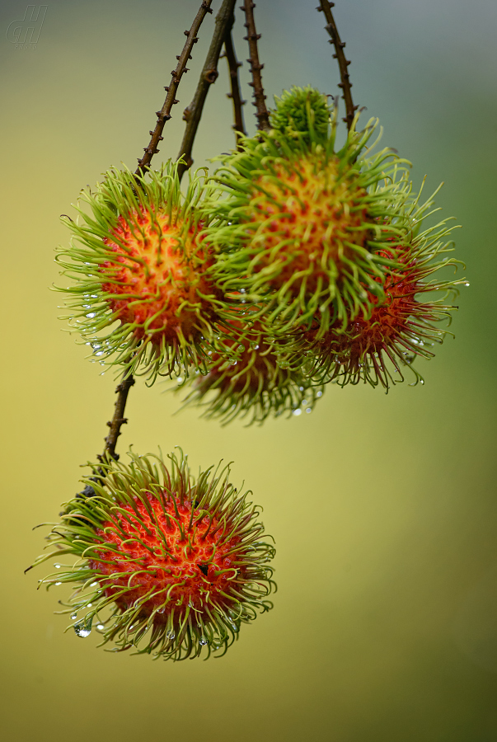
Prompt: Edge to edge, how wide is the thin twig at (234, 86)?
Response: 0.1 inches

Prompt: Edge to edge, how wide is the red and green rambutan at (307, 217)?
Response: 2.2 inches

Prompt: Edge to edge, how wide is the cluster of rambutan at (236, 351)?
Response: 4.0 inches

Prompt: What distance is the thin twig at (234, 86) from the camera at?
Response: 10.1 inches

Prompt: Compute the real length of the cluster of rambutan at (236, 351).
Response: 6.0 inches

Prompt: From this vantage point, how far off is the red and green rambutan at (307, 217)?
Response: 7.9 inches

